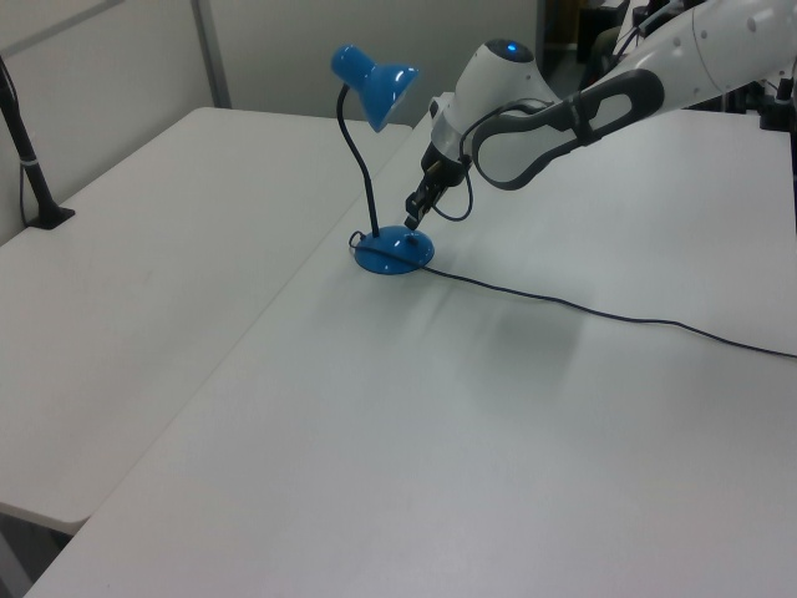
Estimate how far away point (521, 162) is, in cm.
99.6
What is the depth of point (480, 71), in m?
1.051
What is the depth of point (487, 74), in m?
1.046
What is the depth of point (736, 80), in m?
0.890
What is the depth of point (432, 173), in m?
1.182
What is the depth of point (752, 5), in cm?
84.5
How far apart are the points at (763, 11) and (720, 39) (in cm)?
5.0
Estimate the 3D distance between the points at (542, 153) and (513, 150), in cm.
3.7
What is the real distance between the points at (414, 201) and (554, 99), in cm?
26.7
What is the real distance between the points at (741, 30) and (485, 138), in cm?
32.4
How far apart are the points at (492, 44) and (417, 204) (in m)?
0.271
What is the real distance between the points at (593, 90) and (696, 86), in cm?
11.9
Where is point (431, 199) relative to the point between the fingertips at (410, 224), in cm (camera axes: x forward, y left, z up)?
-7.2, -3.3, 3.3
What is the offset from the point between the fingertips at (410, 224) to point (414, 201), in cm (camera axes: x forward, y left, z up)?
-10.5, -0.4, 2.7
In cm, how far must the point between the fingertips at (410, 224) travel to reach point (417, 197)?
10.9
